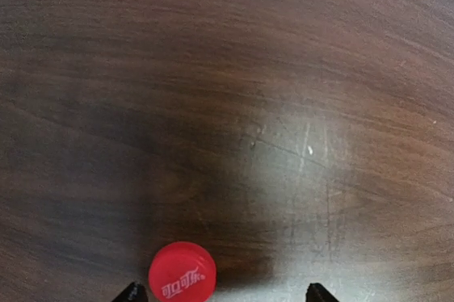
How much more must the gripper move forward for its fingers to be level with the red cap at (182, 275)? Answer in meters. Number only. 0.014
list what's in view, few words red bottle cap, dark wood-grain surface, two black gripper tips
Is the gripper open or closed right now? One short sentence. The gripper is open, with its two tips well apart.
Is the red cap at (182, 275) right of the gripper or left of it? left
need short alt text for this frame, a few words Red bottle cap on a scuffed wood-grain tabletop
